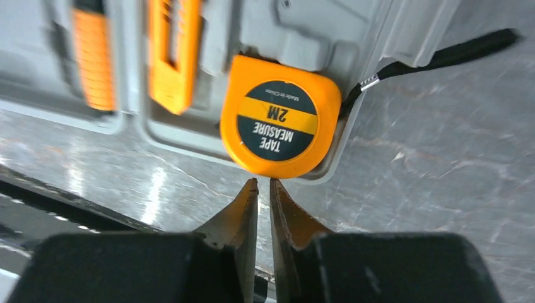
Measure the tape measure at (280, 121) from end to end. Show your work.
Real size: about 5.4 cm
Edges: (222, 108), (333, 134)
Size in pixels = sqrt((333 - 222)^2 + (134 - 108)^2) = 114 px
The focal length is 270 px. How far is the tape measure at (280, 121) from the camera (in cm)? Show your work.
Depth = focal length * real size / size in pixels = 270 * 5.4 / 114 = 12.8 cm
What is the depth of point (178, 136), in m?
0.17
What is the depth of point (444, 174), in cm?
17.6
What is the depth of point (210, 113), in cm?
17.0
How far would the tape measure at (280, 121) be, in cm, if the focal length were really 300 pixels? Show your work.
Depth = focal length * real size / size in pixels = 300 * 5.4 / 114 = 14.2 cm
